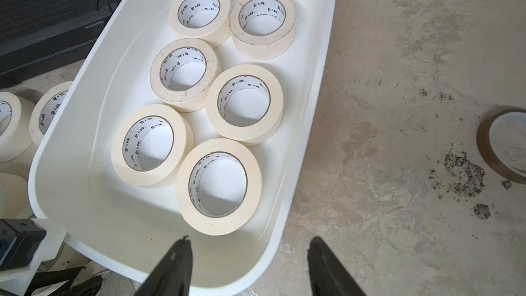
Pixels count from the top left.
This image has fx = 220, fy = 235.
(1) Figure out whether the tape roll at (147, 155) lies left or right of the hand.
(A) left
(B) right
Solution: (A)
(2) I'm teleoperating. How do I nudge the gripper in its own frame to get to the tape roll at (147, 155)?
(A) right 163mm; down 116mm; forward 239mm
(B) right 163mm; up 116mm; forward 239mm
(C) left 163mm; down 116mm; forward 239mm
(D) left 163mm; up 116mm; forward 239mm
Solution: (C)
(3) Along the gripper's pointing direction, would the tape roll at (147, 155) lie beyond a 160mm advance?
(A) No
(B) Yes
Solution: (B)
